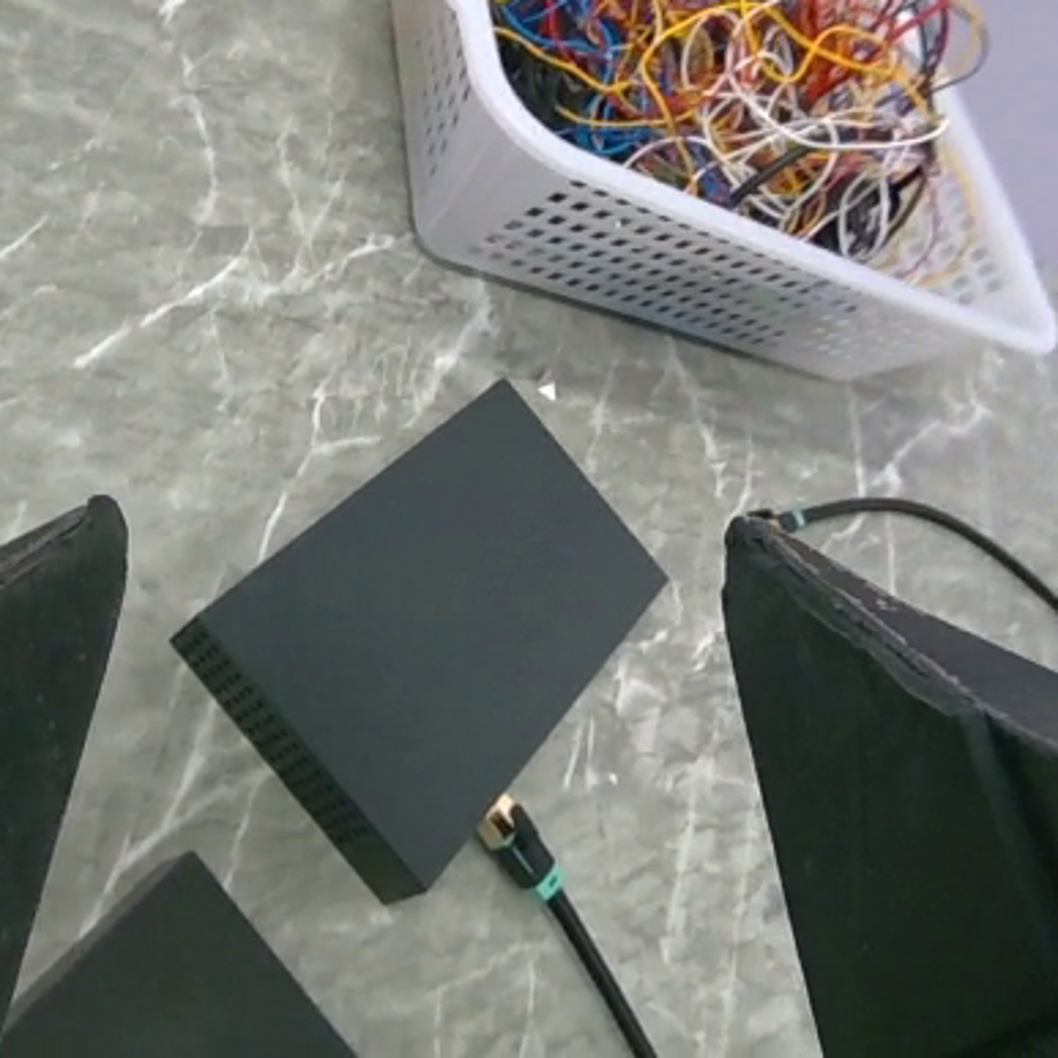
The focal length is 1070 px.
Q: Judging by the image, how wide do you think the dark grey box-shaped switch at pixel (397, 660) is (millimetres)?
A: 97 millimetres.
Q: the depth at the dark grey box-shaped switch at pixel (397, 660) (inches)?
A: 12.7 inches.
